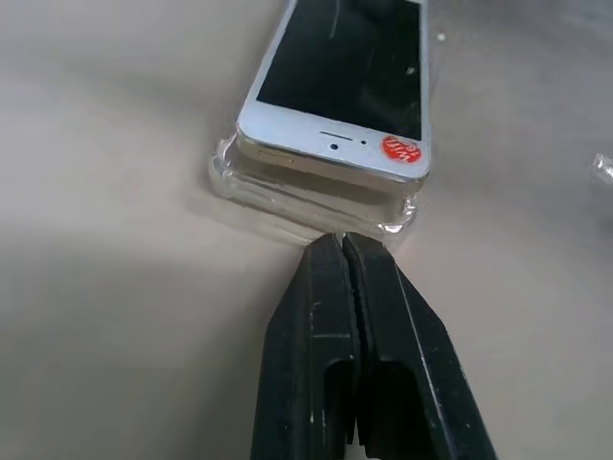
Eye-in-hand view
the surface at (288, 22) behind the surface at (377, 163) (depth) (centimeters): 3
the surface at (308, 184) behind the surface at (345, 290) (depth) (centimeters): 4
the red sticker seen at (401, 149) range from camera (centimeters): 11
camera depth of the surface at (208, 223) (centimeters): 10
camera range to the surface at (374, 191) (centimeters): 11
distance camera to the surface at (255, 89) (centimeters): 11
